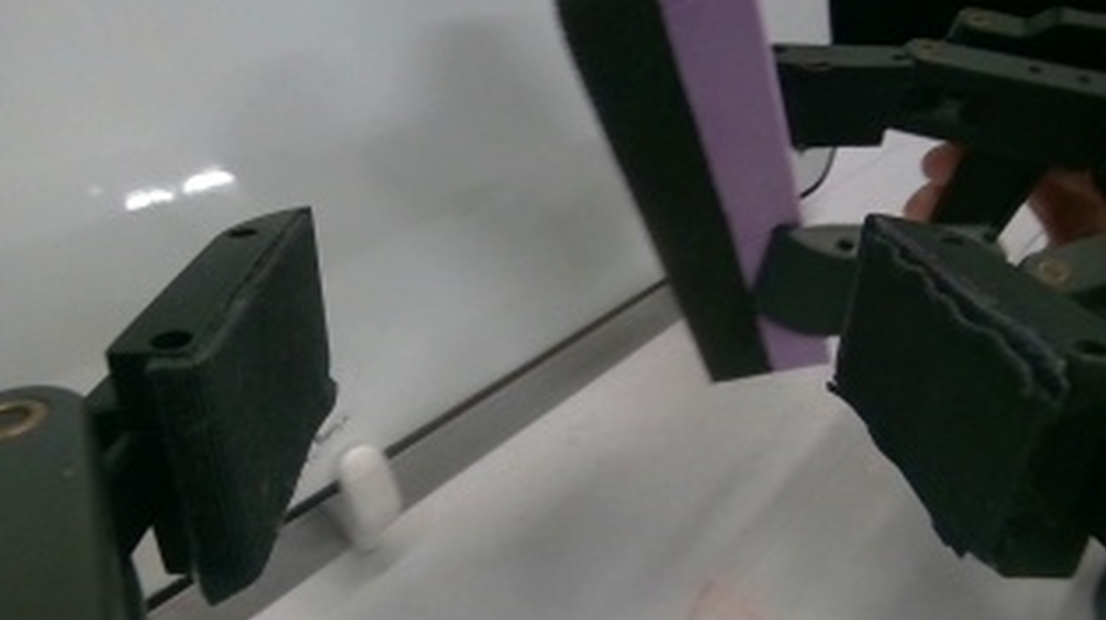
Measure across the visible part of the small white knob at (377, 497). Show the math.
True size ≈ 1.5 cm
Endpoints: (342, 501), (402, 495)
Apparent size = sqrt((402 - 342)^2 + (501 - 495)^2) = 60 px
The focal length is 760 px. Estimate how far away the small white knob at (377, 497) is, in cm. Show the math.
Distance from the camera = focal length * true size / apparent size = 760 * 1.5 / 60 = 19.0 cm
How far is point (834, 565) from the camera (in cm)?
25.0
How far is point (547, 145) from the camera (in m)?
0.222
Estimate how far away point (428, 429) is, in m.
0.205
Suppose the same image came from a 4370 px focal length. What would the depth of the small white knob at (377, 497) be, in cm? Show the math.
Distance from the camera = focal length * true size / apparent size = 4370 * 1.5 / 60 = 109.2 cm
